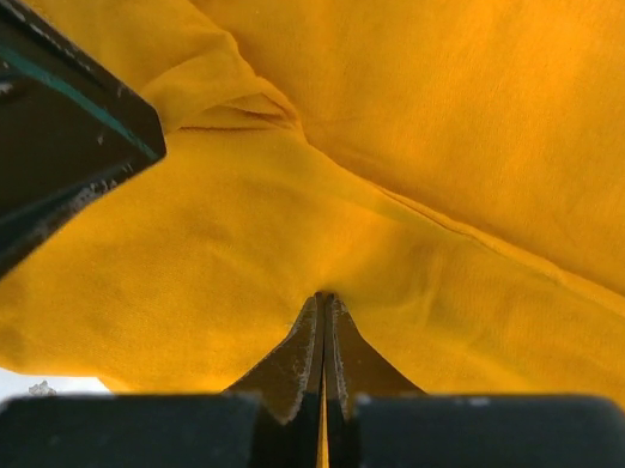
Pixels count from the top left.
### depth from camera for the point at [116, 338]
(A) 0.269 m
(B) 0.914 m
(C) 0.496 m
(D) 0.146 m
(D)

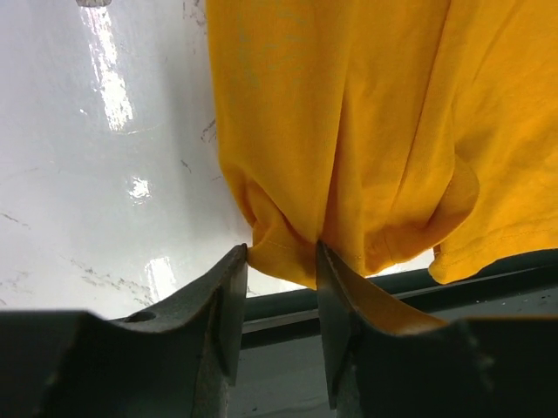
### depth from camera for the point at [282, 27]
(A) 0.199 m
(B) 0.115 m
(B)

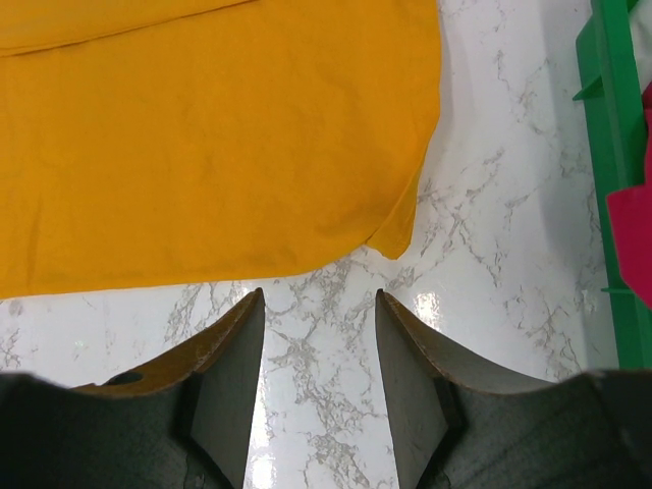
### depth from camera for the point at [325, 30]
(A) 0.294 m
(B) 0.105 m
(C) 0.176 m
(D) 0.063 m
(A)

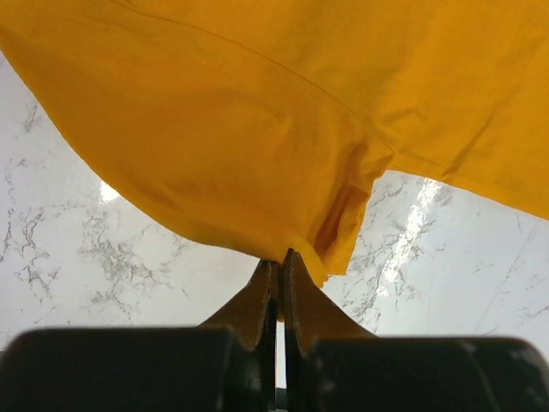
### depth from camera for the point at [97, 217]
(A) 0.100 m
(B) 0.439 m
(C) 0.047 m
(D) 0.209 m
(D)

